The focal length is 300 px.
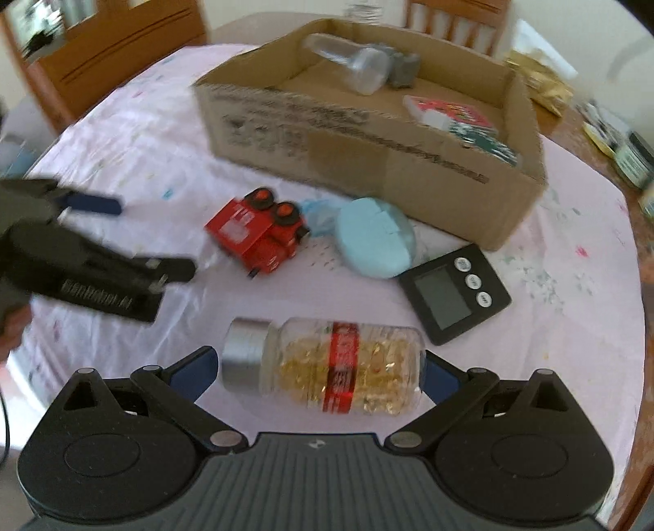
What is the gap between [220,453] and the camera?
52 millimetres

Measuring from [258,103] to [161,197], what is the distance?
116 mm

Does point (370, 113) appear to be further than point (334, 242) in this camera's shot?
No

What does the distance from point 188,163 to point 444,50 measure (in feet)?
1.038

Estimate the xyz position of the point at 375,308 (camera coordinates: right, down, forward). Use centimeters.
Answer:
(3.6, 1.7, 18.3)

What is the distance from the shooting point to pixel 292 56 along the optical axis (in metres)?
0.265

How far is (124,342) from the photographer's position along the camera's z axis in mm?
171

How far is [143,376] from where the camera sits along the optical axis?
0.256 ft

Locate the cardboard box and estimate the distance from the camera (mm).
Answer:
[367,163], 183 mm

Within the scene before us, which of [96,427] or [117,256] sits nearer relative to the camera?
[96,427]

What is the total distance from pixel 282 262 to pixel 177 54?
0.487 m

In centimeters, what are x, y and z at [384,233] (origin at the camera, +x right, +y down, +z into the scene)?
(4.2, -2.9, 18.2)

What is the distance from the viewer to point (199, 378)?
0.107 metres

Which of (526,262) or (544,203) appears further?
(544,203)

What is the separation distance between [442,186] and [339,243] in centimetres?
7.4

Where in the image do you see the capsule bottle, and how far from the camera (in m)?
(327, 366), 0.115 m

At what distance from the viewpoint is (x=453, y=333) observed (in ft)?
0.549

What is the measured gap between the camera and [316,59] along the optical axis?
30.9 centimetres

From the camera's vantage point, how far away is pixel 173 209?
0.220 metres
